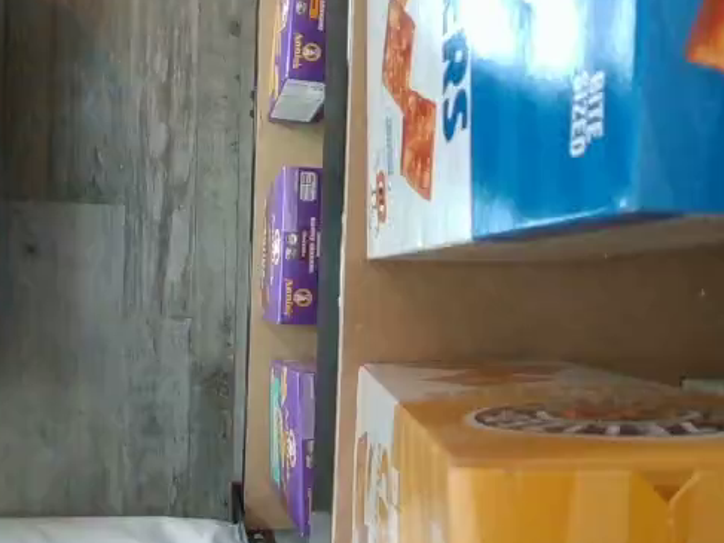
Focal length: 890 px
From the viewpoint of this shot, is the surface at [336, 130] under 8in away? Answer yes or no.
No

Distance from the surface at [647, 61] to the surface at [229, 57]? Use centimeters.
I get 97.1cm.

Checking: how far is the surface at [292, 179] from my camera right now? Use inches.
Around 31.0in.

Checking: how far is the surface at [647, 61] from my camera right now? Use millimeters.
Maybe 125mm.

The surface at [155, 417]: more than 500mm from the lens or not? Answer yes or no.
Yes

